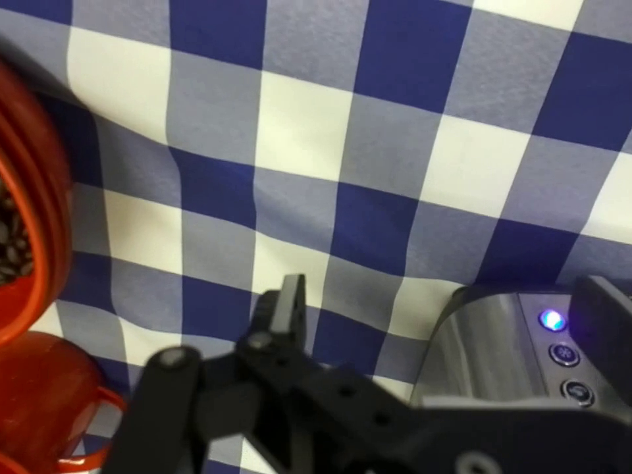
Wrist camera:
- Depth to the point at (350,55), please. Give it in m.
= 0.207
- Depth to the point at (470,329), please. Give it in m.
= 0.225
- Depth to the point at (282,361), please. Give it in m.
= 0.110
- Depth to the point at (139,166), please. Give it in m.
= 0.248
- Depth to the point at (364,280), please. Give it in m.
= 0.266
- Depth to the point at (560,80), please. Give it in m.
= 0.199
